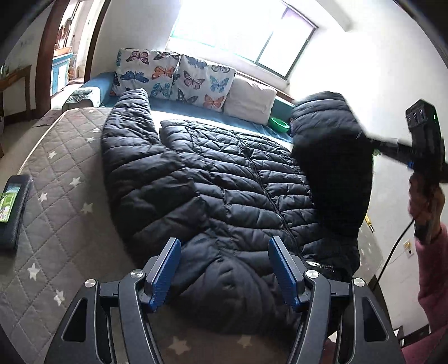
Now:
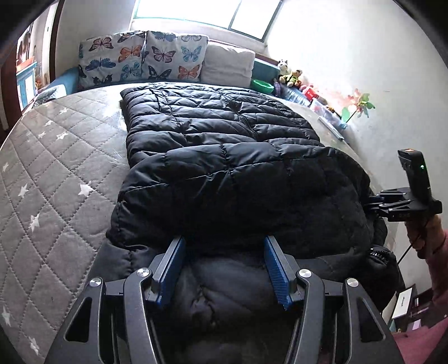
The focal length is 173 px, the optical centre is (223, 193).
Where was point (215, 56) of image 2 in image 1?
[239, 90]
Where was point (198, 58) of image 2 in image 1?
[224, 90]
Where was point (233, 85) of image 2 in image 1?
[252, 123]
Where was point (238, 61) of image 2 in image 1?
[260, 98]
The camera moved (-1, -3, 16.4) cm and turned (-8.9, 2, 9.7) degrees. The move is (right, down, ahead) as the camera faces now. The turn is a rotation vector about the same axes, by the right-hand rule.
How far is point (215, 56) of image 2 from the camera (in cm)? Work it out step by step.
Match in image 1: (239, 90)
Lens distortion: too large to triangulate
Depth by eye: about 139.7 cm
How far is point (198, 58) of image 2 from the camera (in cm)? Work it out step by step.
Match in image 1: (224, 90)
Lens distortion: too large to triangulate
Depth by eye: about 133.5 cm
